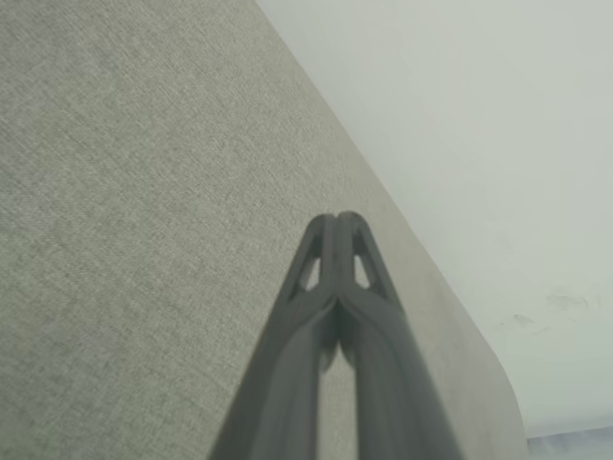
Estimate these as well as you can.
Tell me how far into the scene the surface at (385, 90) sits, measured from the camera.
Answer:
Maybe 0.640 meters.
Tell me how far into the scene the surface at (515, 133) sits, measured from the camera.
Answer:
Maybe 0.647 meters.
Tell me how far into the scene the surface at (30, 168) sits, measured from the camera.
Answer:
Maybe 0.180 meters.
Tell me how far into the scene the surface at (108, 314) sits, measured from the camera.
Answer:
Maybe 0.187 meters.
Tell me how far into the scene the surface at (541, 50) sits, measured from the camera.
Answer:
Maybe 0.562 meters.
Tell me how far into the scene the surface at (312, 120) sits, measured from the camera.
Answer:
Maybe 0.391 meters.
